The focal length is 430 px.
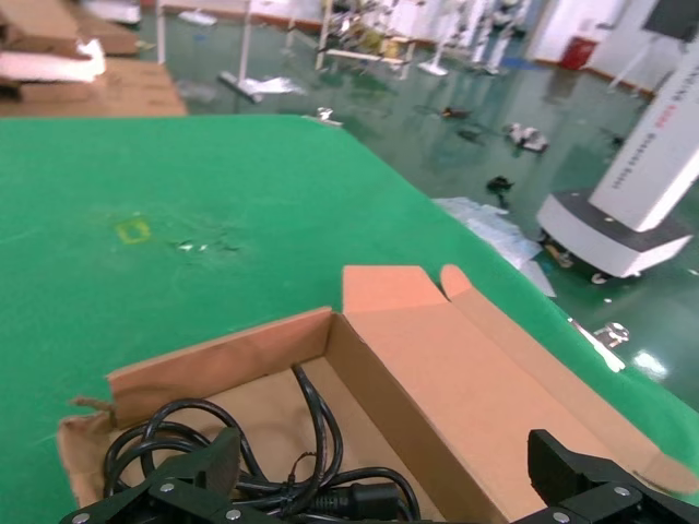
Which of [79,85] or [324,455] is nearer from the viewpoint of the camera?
[324,455]

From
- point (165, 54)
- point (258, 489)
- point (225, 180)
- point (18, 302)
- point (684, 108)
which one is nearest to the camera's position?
point (258, 489)

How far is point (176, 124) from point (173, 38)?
12.128 ft

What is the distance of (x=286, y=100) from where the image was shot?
3171mm

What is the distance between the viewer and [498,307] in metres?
0.510

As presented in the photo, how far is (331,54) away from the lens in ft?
14.762

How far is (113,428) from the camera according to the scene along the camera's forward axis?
0.287 meters

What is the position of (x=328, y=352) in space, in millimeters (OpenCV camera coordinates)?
(-21, 78, 384)

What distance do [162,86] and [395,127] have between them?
1.902 metres

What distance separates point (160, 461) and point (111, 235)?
26.3 centimetres

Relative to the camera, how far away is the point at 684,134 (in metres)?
1.812

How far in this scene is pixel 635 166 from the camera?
1967 millimetres

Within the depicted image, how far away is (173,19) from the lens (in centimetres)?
422.8

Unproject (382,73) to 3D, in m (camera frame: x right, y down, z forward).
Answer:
(0.325, -2.004, 4.472)

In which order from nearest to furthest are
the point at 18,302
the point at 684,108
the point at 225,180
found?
the point at 18,302 < the point at 225,180 < the point at 684,108

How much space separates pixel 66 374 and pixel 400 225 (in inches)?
16.84

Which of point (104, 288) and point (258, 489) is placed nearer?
point (258, 489)

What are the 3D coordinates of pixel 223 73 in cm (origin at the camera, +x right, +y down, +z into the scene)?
(-98.1, -145.9, 324.8)

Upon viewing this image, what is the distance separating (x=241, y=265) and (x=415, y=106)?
144.66 inches

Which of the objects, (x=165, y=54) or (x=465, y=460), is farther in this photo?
(x=165, y=54)

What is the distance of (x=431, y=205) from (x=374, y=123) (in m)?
2.699

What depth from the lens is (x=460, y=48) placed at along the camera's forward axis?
18.268ft

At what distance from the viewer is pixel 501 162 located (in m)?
3.166
